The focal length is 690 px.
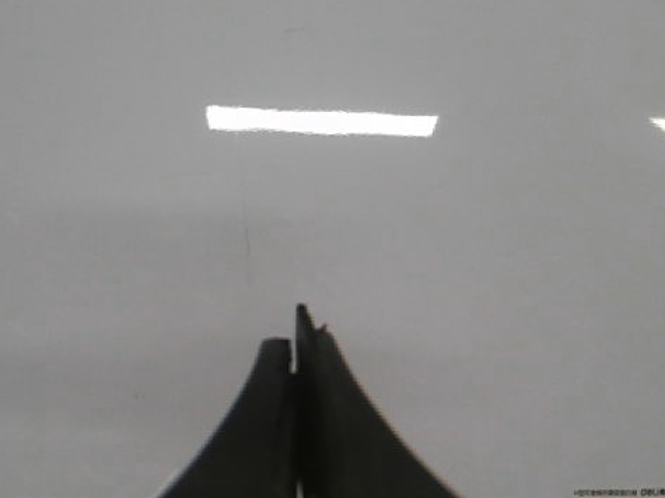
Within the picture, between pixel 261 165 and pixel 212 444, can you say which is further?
pixel 261 165

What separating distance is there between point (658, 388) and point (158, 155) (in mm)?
251

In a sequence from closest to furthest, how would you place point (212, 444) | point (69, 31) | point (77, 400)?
1. point (212, 444)
2. point (69, 31)
3. point (77, 400)

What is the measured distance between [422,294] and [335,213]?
0.05 meters

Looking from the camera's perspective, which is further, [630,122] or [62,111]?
[630,122]

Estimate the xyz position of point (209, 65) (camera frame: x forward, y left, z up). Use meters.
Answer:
(0.300, 0.055, 0.082)

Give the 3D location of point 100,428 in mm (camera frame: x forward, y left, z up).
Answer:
(316, 106, -82)

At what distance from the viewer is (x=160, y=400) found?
0.32 m

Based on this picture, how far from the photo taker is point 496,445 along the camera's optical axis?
0.33 metres

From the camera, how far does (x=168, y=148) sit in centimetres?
30.2

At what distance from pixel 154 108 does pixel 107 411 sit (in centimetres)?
13.9

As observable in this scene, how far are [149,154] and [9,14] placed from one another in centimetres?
8.6

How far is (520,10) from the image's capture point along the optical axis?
1.023 ft

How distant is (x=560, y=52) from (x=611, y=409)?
0.16 m

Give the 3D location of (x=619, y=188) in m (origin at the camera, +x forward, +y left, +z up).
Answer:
(0.324, -0.130, 0.028)

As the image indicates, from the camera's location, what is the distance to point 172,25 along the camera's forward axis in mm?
297

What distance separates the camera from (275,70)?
303mm

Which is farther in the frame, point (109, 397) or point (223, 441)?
point (109, 397)

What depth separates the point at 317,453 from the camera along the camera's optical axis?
0.272ft

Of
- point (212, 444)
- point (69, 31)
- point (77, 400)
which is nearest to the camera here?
point (212, 444)

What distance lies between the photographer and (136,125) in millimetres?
300

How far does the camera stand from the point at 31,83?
0.966ft

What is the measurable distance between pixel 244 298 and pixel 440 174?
0.10m
